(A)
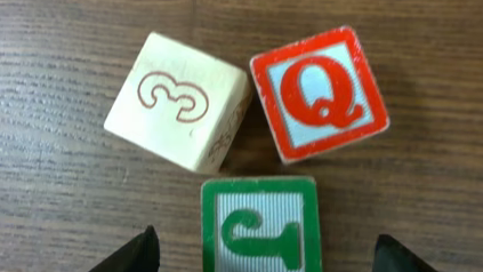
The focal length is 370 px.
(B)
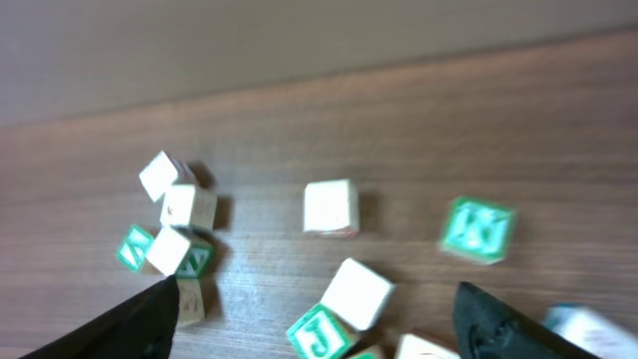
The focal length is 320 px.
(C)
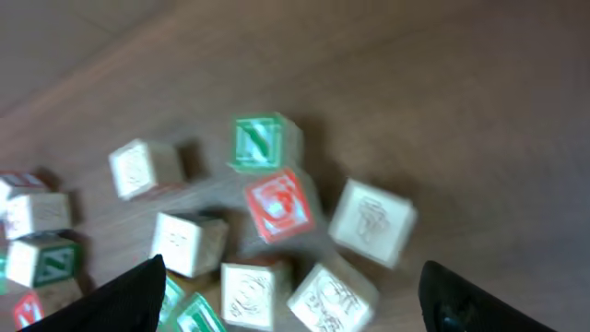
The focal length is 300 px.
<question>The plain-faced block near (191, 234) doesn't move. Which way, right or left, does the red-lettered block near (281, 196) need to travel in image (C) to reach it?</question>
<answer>Left.</answer>
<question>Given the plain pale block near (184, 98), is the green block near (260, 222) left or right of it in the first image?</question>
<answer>Right.</answer>
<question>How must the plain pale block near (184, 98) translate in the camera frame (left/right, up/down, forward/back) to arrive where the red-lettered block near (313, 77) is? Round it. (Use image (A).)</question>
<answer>3 centimetres to the right, 1 centimetre up, 0 centimetres back.</answer>
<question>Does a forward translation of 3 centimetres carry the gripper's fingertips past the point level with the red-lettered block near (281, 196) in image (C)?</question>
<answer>No.</answer>
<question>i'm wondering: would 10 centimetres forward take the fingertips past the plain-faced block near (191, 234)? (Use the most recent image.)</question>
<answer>Yes.</answer>
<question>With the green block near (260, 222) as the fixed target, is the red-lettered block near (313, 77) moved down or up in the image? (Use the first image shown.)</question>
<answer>Down.</answer>
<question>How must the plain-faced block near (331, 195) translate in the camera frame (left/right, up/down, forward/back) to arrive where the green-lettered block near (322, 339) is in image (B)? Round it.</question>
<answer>1 centimetre to the left, 8 centimetres down, 3 centimetres back.</answer>
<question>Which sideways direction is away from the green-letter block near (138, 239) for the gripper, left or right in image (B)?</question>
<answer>Right.</answer>
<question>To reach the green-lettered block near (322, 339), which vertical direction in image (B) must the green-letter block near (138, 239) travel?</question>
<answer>Down.</answer>
